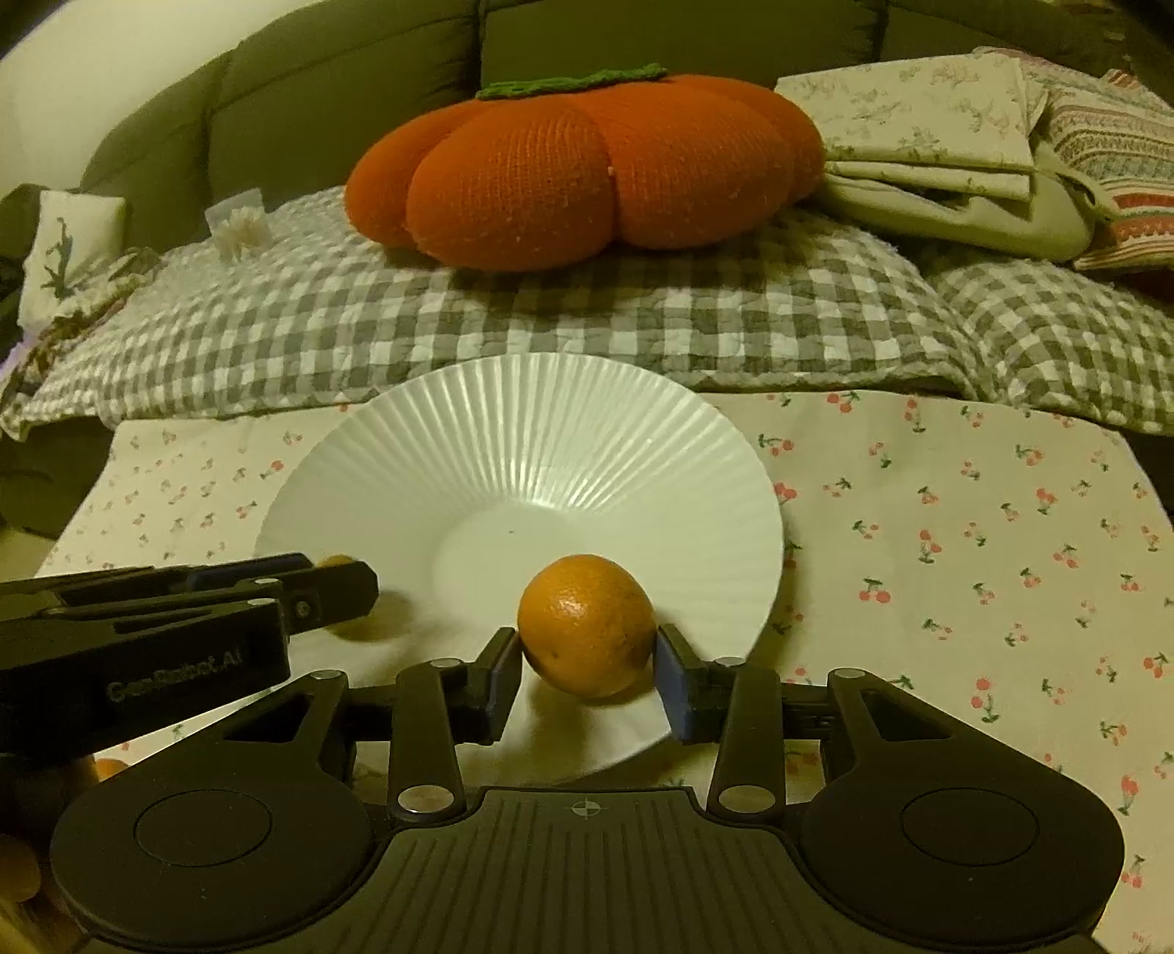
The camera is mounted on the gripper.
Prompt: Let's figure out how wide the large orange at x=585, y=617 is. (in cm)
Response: 3.7 centimetres.

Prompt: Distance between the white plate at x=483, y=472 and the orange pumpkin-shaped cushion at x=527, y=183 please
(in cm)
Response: 16.1 centimetres.

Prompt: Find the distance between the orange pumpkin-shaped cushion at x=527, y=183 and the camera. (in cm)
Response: 26.2 centimetres.

